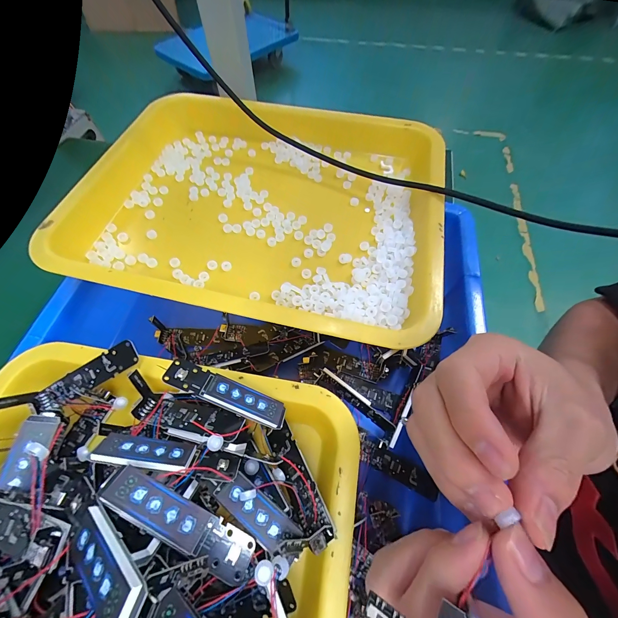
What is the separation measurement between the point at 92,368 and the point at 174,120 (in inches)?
11.26

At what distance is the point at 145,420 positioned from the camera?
7.38 inches

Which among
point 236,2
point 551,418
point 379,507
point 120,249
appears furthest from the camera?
point 236,2

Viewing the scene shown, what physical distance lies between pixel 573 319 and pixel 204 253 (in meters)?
0.36

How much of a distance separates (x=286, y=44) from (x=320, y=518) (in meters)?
2.89

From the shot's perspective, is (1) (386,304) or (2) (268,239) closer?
(1) (386,304)

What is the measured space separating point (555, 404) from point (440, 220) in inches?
6.60

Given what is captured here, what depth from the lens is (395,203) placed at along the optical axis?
28.9 cm

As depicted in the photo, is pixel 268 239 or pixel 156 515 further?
pixel 268 239

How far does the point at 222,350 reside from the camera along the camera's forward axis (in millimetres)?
284

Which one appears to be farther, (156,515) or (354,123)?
(354,123)

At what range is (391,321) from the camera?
0.22 metres

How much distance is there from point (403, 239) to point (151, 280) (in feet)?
0.70

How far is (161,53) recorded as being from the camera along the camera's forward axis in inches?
80.16

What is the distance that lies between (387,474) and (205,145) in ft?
1.28

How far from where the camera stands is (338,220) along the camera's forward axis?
28.2 centimetres

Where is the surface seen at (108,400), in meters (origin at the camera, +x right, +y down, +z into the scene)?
(-0.152, 0.069, 0.214)

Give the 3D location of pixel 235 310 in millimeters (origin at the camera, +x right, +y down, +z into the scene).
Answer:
(-54, 1, 207)

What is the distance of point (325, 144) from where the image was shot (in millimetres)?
324

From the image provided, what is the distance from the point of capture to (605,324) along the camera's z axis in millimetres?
252

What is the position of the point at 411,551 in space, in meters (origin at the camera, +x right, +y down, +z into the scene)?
(0.043, 0.103, 0.120)

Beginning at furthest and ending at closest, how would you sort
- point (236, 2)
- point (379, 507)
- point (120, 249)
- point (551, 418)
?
point (236, 2)
point (120, 249)
point (379, 507)
point (551, 418)

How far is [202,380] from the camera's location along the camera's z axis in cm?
17.8
